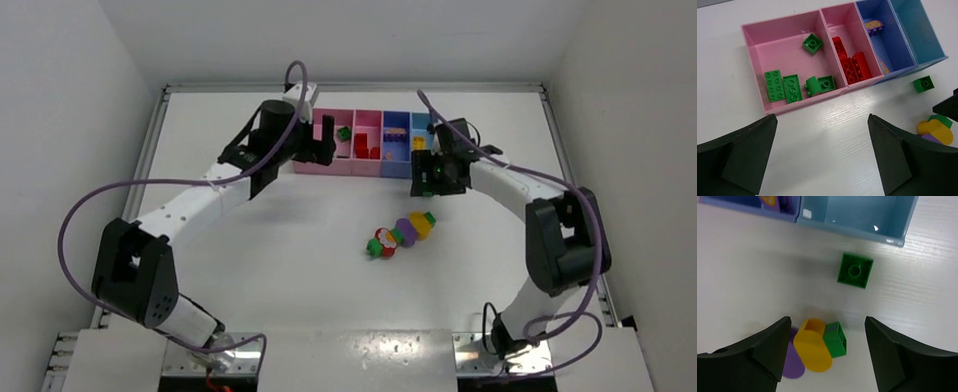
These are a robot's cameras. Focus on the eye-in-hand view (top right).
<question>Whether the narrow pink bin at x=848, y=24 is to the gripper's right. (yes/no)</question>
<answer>yes</answer>
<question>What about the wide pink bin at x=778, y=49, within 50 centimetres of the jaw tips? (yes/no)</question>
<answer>yes</answer>
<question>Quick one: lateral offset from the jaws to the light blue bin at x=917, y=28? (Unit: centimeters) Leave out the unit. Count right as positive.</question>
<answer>21.8</answer>
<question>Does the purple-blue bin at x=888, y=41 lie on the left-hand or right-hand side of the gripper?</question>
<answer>right</answer>
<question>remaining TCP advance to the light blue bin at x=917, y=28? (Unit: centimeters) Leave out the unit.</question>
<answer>28.2</answer>
